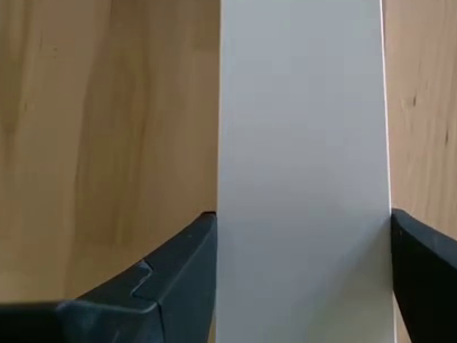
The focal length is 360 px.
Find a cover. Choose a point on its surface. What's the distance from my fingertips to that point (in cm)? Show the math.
Where the fingertips would meet: pixel (306, 231), depth: about 10.9 cm
Cover: pixel (300, 168), depth: about 9.7 cm
Ahead = object depth - fingertip depth = 9.7 - 10.9 = -1.2 cm
Right of the fingertips: about -0.3 cm
Down from the fingertips: about -1.9 cm
Straight-line distance = sqrt(ahead^2 + right^2 + down^2) = sqrt((-1.2)^2 + (-0.3)^2 + (-1.9)^2) = 2.3 cm
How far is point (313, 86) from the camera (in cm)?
9.9
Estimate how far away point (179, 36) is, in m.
0.152
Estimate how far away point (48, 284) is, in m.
0.145
